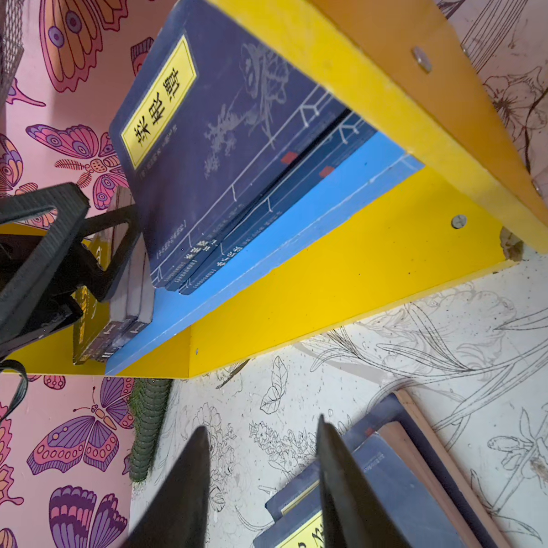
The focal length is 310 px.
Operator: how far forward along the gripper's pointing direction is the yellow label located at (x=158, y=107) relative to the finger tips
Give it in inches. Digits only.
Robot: 6.4
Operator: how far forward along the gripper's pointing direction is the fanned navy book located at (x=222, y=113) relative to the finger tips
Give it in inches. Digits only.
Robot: 4.5
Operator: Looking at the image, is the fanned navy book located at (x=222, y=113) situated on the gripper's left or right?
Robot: left
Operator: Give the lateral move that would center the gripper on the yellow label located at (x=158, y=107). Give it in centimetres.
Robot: left by 6.5
